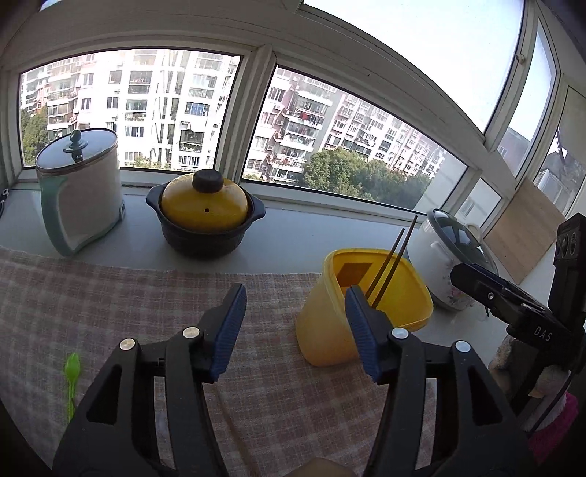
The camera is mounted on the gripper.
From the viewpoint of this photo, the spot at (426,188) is 29.3 inches away.
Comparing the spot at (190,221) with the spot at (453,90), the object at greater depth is the spot at (453,90).
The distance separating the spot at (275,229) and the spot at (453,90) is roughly 27.5 inches.
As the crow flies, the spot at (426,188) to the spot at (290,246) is 24.4 inches.
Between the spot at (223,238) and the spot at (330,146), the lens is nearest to the spot at (223,238).
